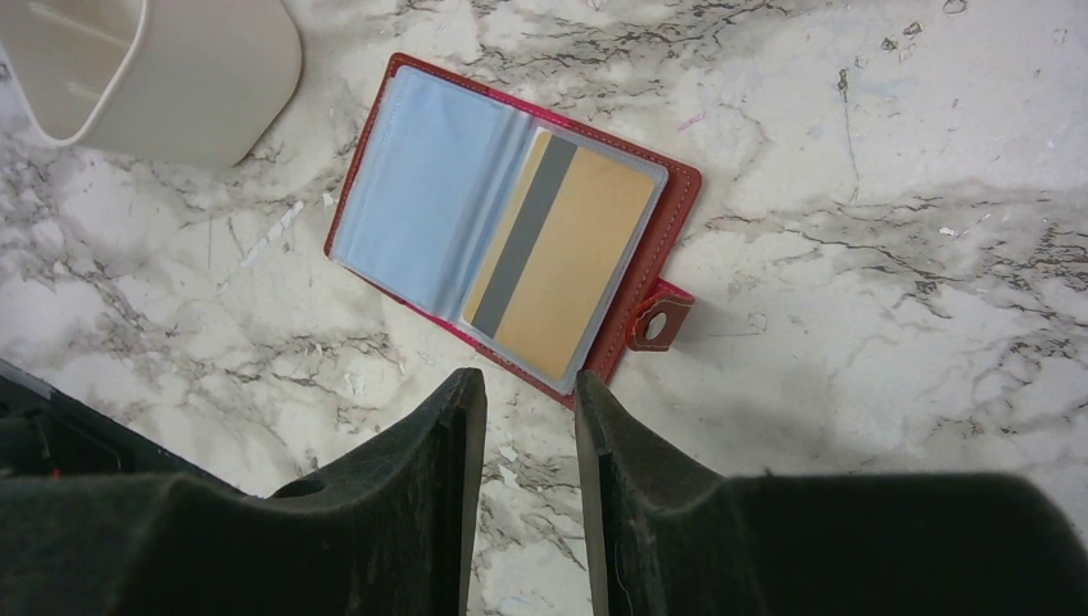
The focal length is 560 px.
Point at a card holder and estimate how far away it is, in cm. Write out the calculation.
Position in the image: (501, 208)
Edge pixels: (473, 343), (562, 118)
Apparent size = √((562 − 473)² + (343 − 118)²) = 242 px
Real size ≈ 9.9 cm
Distance from the camera = focal length × real size ÷ apparent size = 560 × 9.9 ÷ 242 = 22.9 cm
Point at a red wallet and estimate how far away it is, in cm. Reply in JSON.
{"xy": [647, 308], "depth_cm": 17.5}
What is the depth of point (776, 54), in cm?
19.1
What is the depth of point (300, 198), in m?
0.290
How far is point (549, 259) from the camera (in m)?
0.220
